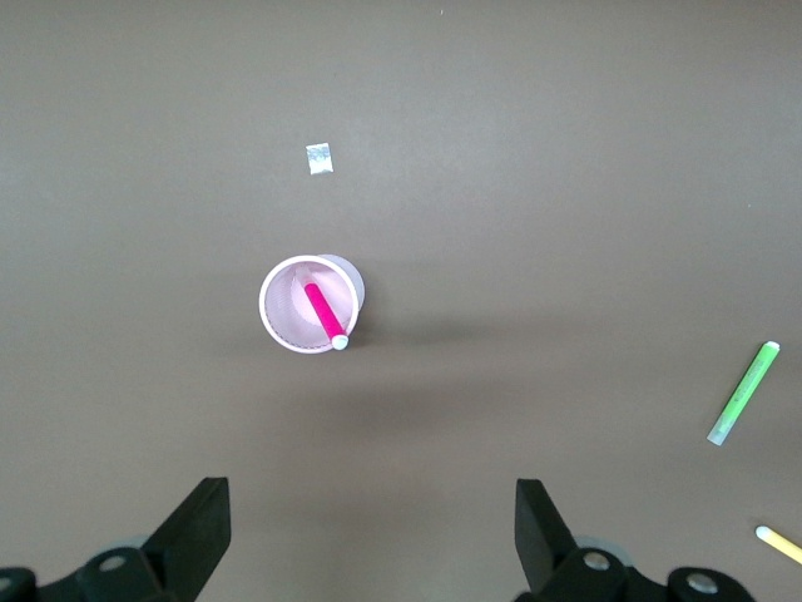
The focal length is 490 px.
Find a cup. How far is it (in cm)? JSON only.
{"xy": [270, 301], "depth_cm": 45.8}
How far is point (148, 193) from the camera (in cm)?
52.3
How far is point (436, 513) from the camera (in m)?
0.581
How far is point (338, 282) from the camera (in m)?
0.528
